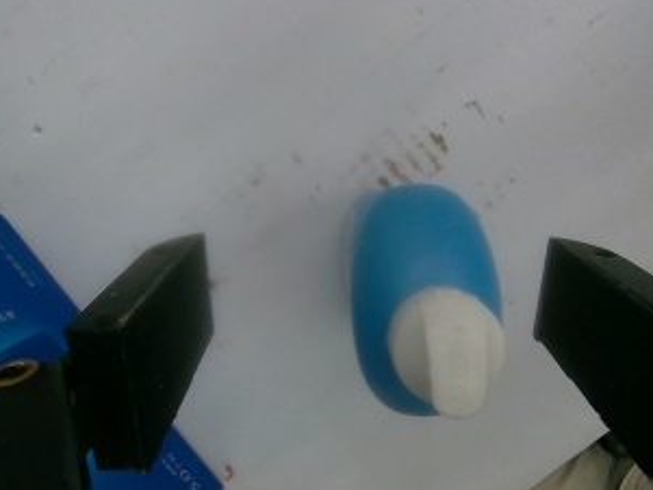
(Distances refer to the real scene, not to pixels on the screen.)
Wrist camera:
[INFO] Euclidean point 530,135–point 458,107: 5.2 centimeters
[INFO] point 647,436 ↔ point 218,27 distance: 31.5 centimeters
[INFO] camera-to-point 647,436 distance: 7.4 centimeters
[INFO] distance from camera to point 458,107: 31.2 centimeters
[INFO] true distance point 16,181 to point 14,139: 2.7 centimeters
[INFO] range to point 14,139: 31.3 centimeters
